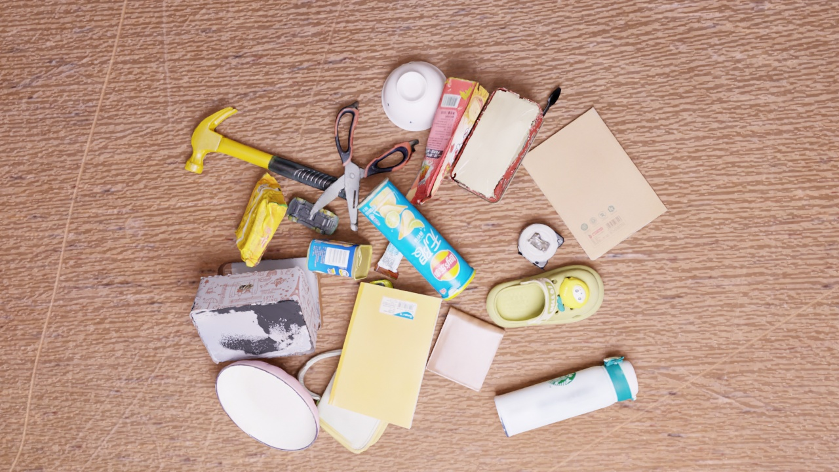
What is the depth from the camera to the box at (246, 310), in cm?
100.8
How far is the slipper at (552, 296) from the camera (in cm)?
96.2
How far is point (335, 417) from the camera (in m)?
0.981
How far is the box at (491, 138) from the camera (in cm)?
96.0
